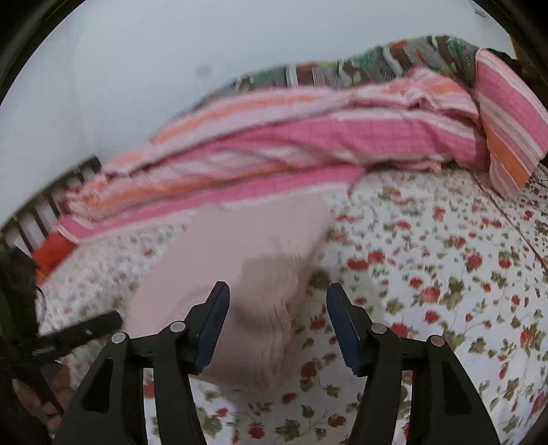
For the floral bedsheet @ (446, 274) versus the spot at pixel (351, 167), the deeper object is the spot at pixel (351, 167).
From the viewpoint, the spot at pixel (345, 264) is farther than the spot at pixel (196, 356) by approximately 0.14 m.
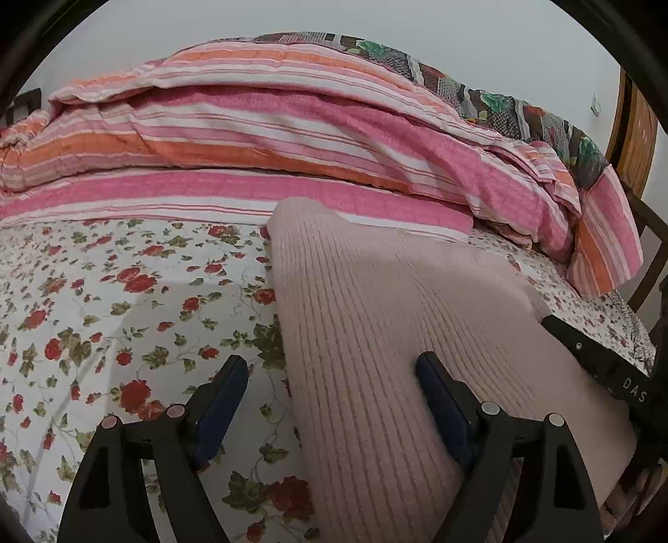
For the spot at pixel (289, 154) versus the spot at pixel (478, 110), the deeper object is the spot at pixel (478, 110).
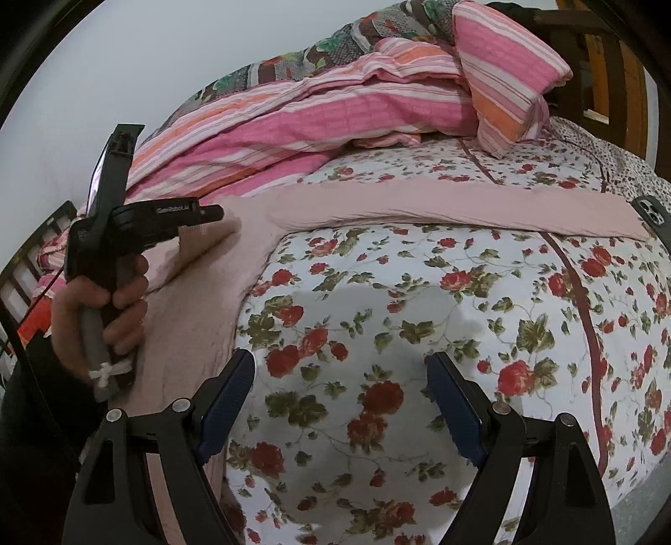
For the spot at pixel (218, 385) versus the bedsheet @ (419, 293), the deeper object is the bedsheet @ (419, 293).
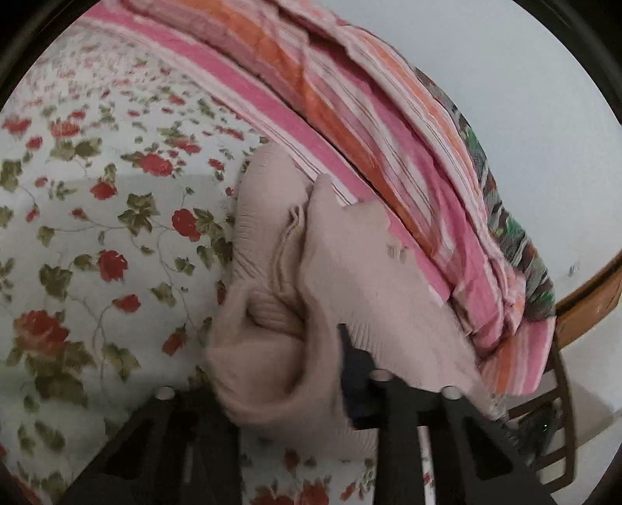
For the spot at pixel (209, 165) versus the spot at pixel (381, 128), the deeper object is the spot at pixel (381, 128).
